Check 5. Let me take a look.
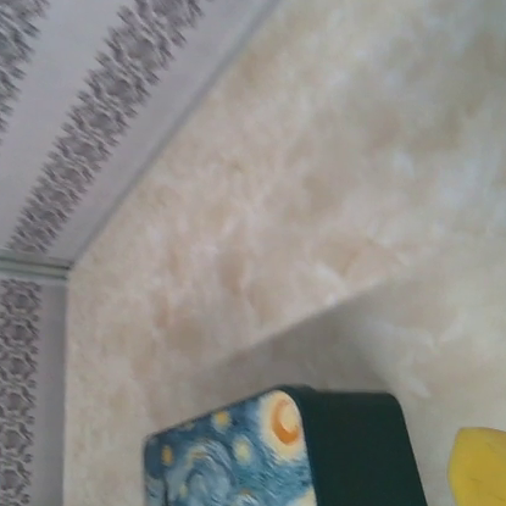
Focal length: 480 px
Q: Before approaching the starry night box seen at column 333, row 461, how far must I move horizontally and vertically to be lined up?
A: 5.5cm to the right, 9.9cm down
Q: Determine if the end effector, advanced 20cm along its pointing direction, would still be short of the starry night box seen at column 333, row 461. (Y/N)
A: N
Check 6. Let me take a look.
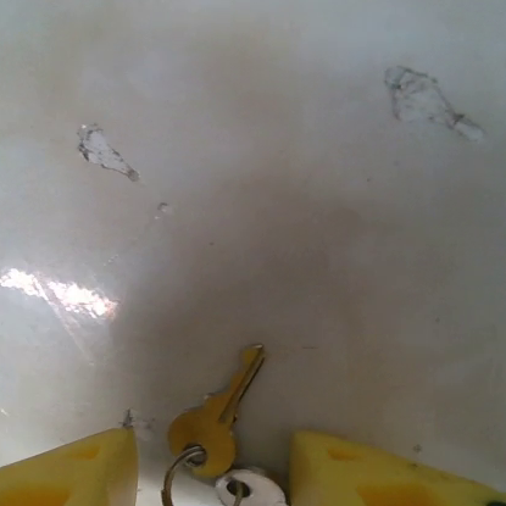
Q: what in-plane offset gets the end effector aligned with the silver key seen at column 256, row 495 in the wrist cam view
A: 0.9cm to the right, 1.0cm down
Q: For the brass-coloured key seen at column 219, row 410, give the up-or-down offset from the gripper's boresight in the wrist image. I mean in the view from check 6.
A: 0.9cm up
